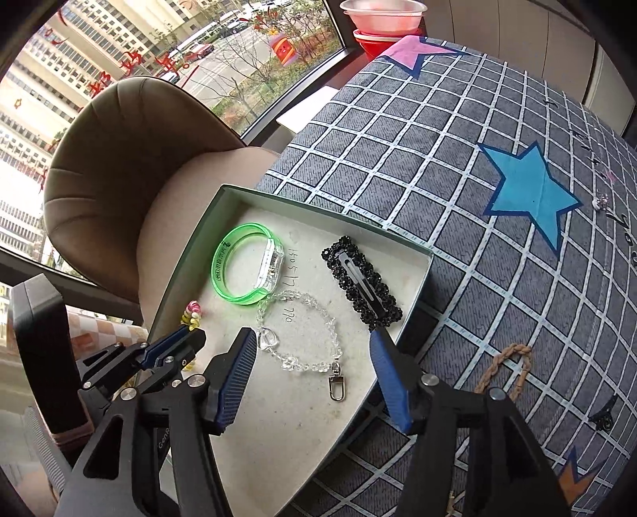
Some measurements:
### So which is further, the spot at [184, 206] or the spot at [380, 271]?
the spot at [184, 206]

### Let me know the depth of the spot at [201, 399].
6.8cm

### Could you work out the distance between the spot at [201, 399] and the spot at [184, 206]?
55.3cm

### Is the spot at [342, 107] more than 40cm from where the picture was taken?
no

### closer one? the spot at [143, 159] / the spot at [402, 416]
the spot at [402, 416]

